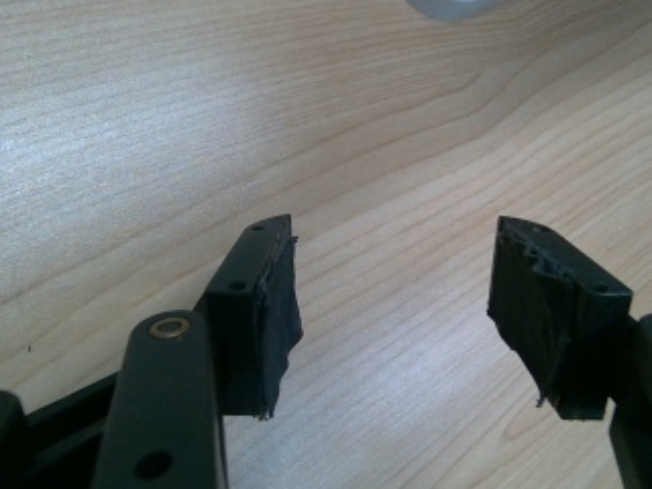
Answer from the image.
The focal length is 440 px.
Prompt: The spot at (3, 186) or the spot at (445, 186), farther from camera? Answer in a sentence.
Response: The spot at (445, 186) is the farther one.

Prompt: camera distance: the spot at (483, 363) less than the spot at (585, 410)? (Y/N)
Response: N

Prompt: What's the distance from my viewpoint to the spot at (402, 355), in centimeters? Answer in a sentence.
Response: That's 14.6 cm.

